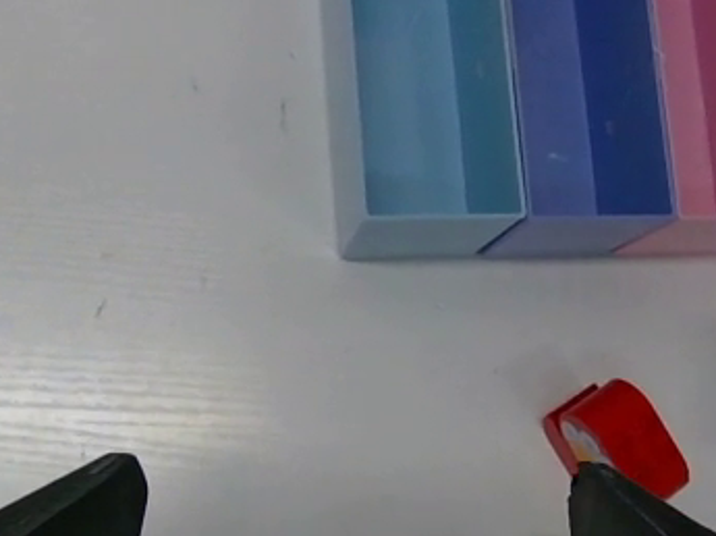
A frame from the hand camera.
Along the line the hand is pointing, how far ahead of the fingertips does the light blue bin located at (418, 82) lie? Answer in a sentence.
Depth-wise, along the approach, the light blue bin located at (418, 82) lies in front of the fingers by 12.4 inches.
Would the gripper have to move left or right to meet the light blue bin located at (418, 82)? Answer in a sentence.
Measured against the claw, the light blue bin located at (418, 82) lies right.
